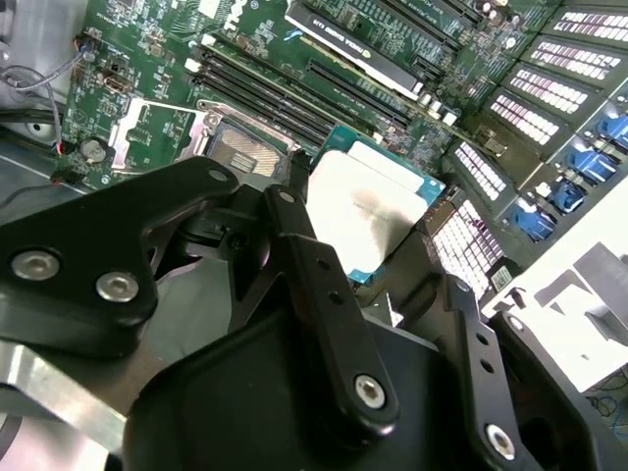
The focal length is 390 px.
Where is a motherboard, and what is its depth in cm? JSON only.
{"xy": [188, 78], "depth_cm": 29.1}
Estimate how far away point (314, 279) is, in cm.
8.3
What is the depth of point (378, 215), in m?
0.152
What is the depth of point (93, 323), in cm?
6.0
